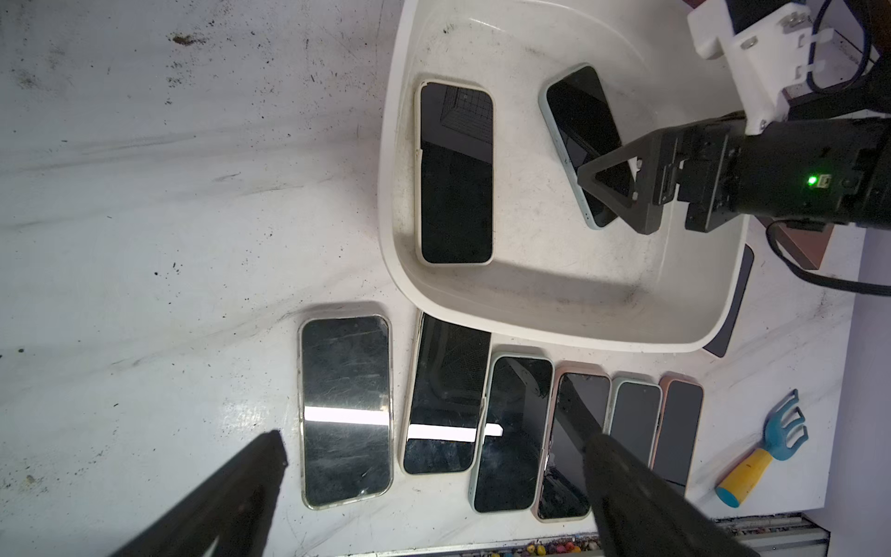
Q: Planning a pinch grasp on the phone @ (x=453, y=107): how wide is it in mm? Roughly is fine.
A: 74 millimeters
